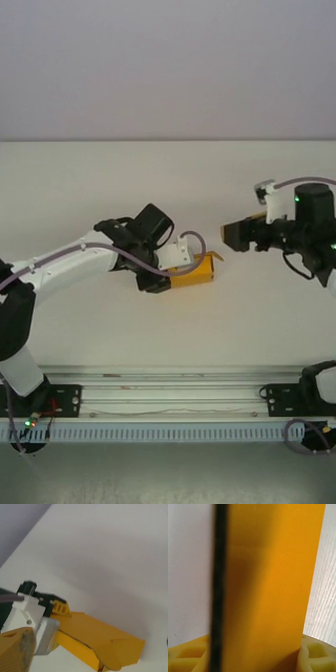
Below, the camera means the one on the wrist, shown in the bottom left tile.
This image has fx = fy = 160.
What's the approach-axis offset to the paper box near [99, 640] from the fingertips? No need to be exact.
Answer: 0.08 m
